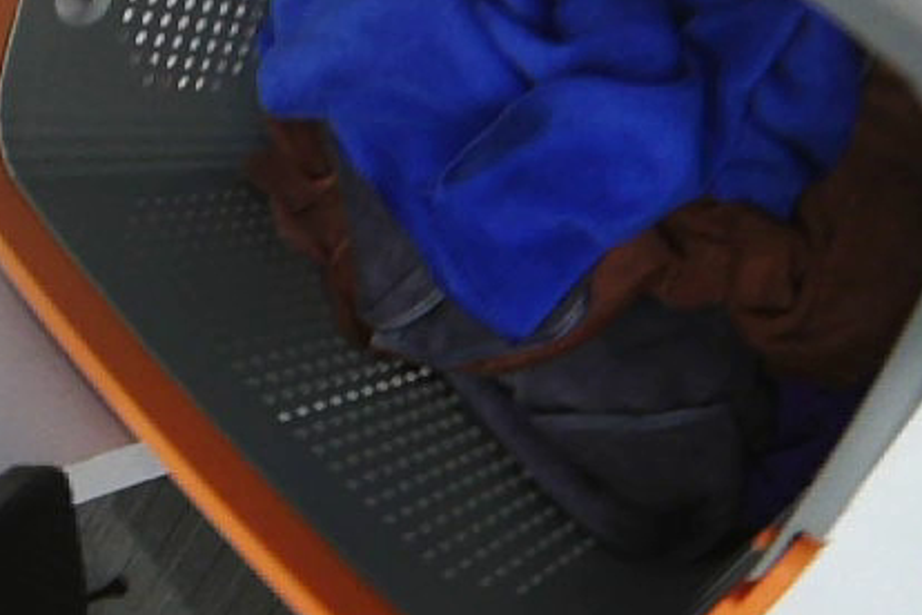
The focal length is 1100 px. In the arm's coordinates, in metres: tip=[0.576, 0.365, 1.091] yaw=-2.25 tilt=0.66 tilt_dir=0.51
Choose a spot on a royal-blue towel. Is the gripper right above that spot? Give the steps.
Royal-blue towel: pixel (540, 79)
Spot straight below the gripper: (911, 321)
Error right in the image ≈ -0.159 m
Error up in the image ≈ 0.058 m
Image right, in the arm's axes = (cos(yaw), sin(yaw)) = (cos(-2.25), sin(-2.25)) = (-0.628, -0.778)
Image up, in the arm's axes = (-sin(yaw), cos(yaw)) = (0.778, -0.628)
Move = error right × image right + error up × image up = -0.159 × (-0.628, -0.778) + 0.058 × (0.778, -0.628) = (0.145, 0.087) m
Target = tip + move = (0.576, 0.365) + (0.145, 0.087) = (0.721, 0.452) m
Length of the move = √(0.145² + 0.087²) = 0.169 m
Lined up (within 0.02 m)? 0.169 ≥ 0.02, so no
